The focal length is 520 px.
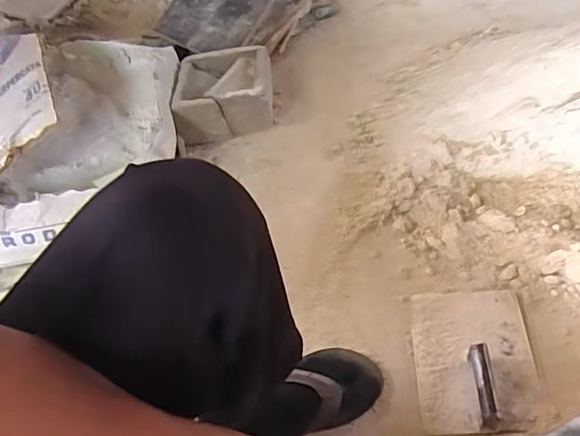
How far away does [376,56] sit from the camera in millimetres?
1190

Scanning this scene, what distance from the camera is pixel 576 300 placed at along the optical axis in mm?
755

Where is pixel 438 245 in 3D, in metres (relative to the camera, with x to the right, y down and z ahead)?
(0.247, 0.046, 0.838)

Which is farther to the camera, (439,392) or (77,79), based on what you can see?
(77,79)

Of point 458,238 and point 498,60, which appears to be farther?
point 498,60

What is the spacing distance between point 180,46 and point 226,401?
0.934 m

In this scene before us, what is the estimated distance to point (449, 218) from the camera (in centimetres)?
84.1

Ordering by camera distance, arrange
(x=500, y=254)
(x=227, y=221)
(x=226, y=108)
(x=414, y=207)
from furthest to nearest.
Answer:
(x=226, y=108)
(x=414, y=207)
(x=500, y=254)
(x=227, y=221)

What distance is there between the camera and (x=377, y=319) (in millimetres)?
793

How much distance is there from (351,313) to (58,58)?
2.770ft

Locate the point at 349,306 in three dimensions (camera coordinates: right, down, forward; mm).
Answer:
(95, 139, 817)

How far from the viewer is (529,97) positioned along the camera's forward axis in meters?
0.847

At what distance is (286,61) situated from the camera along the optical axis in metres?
1.193

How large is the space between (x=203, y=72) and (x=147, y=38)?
0.247 m

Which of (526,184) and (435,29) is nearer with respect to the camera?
(526,184)

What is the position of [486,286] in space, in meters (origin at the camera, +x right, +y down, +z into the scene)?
(0.310, 0.108, 0.792)

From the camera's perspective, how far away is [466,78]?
96.2 centimetres

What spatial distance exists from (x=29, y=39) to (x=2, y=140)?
0.244 metres

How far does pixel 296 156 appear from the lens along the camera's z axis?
1.011 meters

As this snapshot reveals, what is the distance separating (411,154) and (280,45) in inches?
18.57

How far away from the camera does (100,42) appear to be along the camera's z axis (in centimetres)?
108.2

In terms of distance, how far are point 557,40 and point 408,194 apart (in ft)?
1.280

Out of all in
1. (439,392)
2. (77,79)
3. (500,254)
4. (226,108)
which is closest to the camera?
(439,392)
